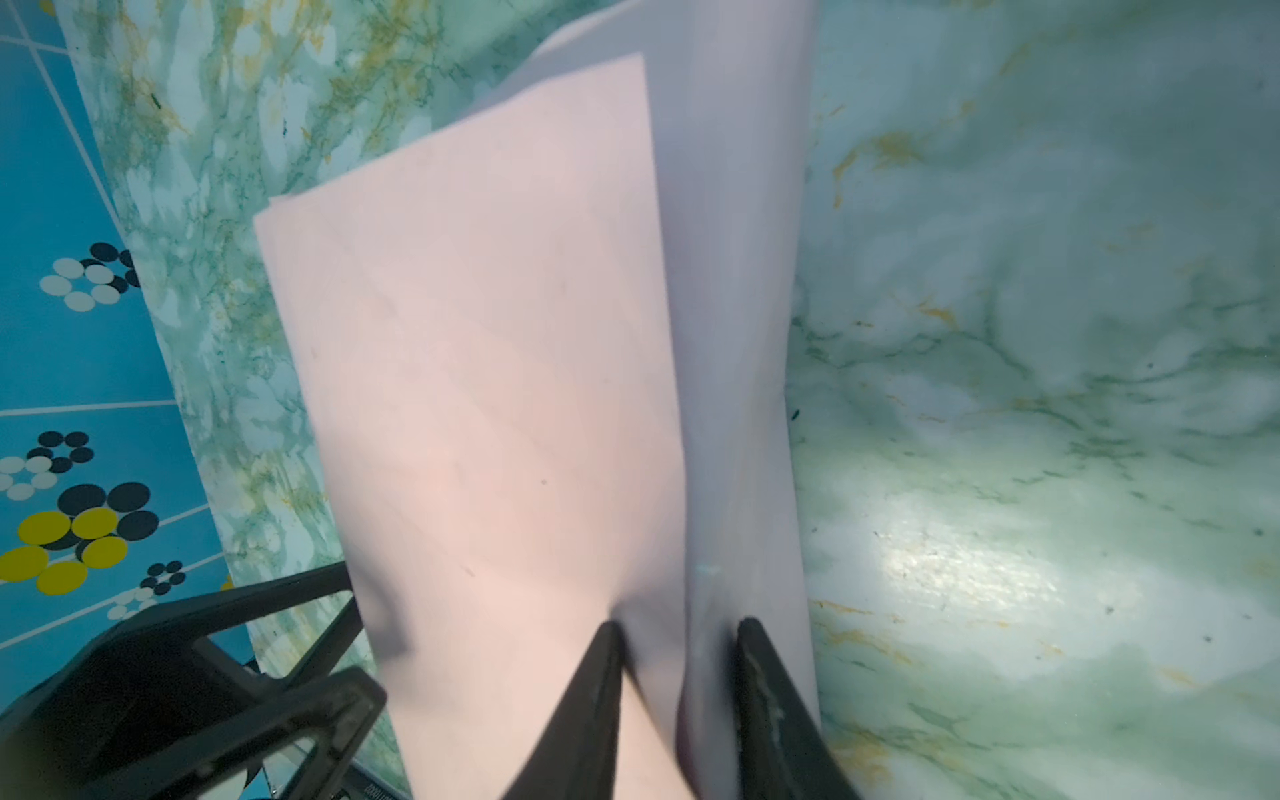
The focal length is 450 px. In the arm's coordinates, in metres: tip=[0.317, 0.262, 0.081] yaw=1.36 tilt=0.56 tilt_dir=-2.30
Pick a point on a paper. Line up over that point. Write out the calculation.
Paper: pixel (485, 348)
Going straight down, the gripper lands at: (673, 643)
Offset right in the image ≈ -0.032 m
Offset up in the image ≈ 0.059 m
Image right, in the arm's axes = (cos(yaw), sin(yaw)) = (cos(1.36), sin(1.36)) = (0.209, 0.978)
Image up, in the arm's axes = (-sin(yaw), cos(yaw)) = (-0.978, 0.209)
Move = offset right × image right + offset up × image up = -0.032 × (0.209, 0.978) + 0.059 × (-0.978, 0.209) = (-0.064, -0.019) m
Target = tip + move = (0.317, 0.262) + (-0.064, -0.019) = (0.253, 0.243) m
Length of the move = √((-0.064)² + (-0.019)²) = 0.067 m
Lined up already (within 0.02 m)? 0.067 ≥ 0.02, so no
